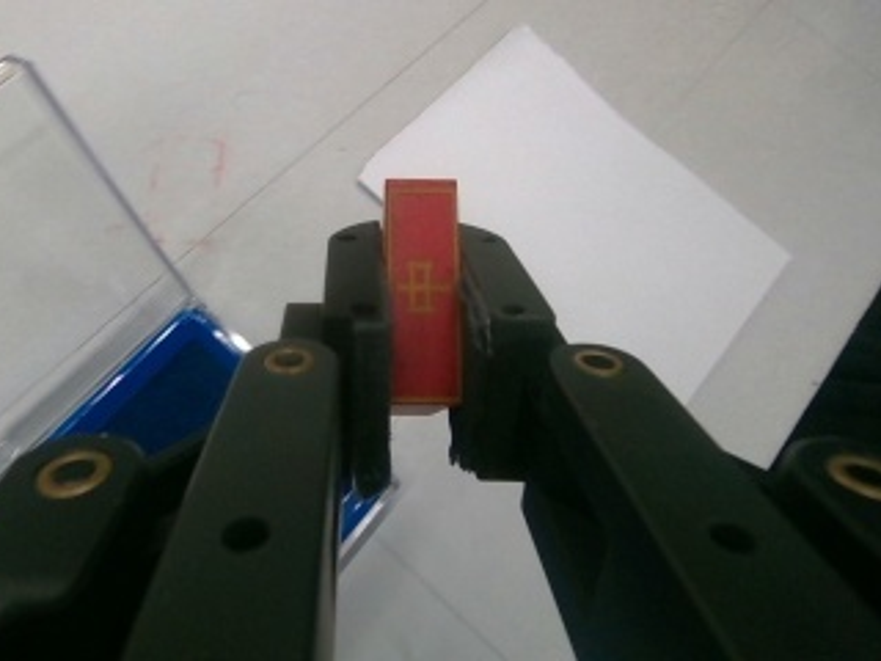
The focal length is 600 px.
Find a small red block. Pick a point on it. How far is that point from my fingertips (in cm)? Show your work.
Where the fingertips would meet: at (395, 304), depth ≈ 10.8 cm
Small red block: at (419, 293), depth ≈ 10.1 cm
Forward = object depth − fingertip depth = 10.1 − 10.8 = -0.7 cm
Right of the fingertips ≈ 0.4 cm
Down from the fingertips ≈ -0.2 cm
Distance = √(forward² + right² + down²) = √((-0.7)² + 0.4² + (-0.2)²) = 0.8 cm
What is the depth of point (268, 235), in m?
0.212
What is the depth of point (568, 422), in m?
0.073
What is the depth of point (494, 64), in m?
0.246
